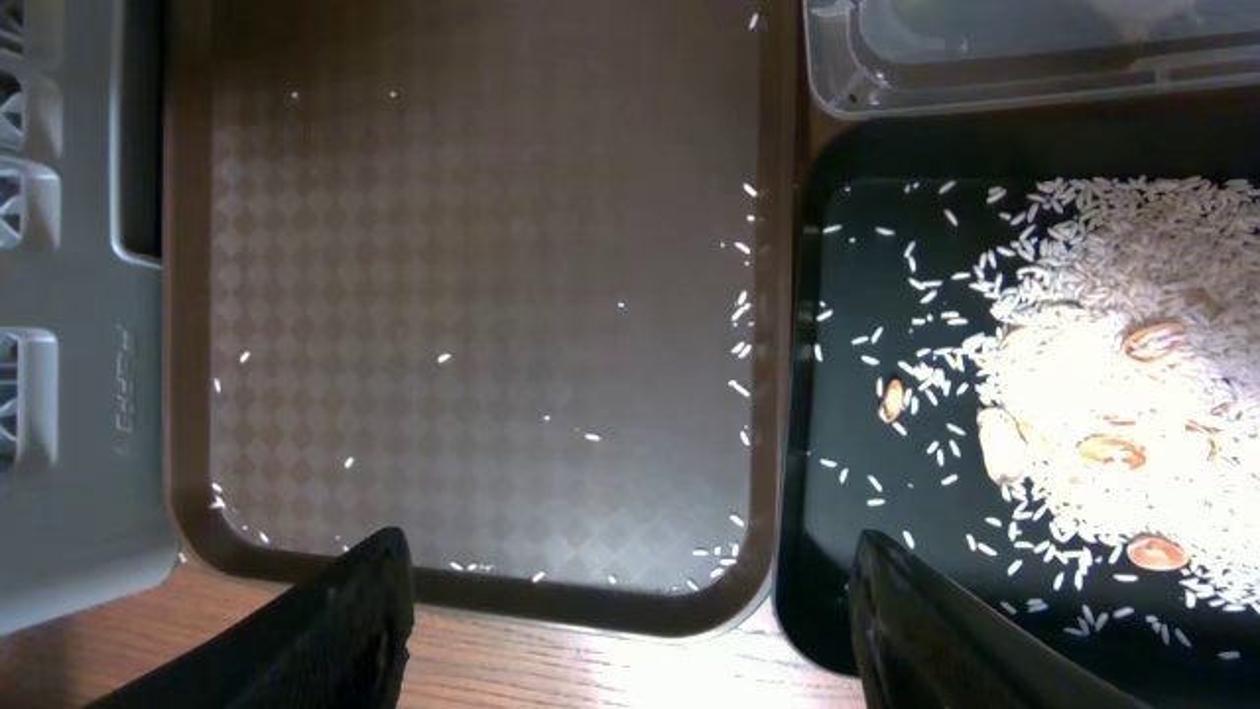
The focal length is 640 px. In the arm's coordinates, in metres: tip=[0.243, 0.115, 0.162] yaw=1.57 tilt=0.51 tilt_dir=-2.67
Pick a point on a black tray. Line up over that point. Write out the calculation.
Black tray: pixel (1188, 136)
Spot straight below the gripper: (728, 445)
Error right in the picture ≈ 0.156 m
Error up in the picture ≈ 0.112 m
Picture right, in the arm's axes = (cos(yaw), sin(yaw)) = (cos(1.57), sin(1.57)) = (0.001, 1.000)
Picture up, in the arm's axes = (-sin(yaw), cos(yaw)) = (-1.000, 0.001)
Move = error right × picture right + error up × picture up = 0.156 × (0.001, 1.000) + 0.112 × (-1.000, 0.001) = (-0.112, 0.156) m
Goal = tip + move = (0.243, 0.115) + (-0.112, 0.156) = (0.131, 0.271) m
Length of the move = √((-0.112)² + 0.156²) = 0.192 m
Lined up already (within 0.02 m)? 0.192 ≥ 0.02, so no
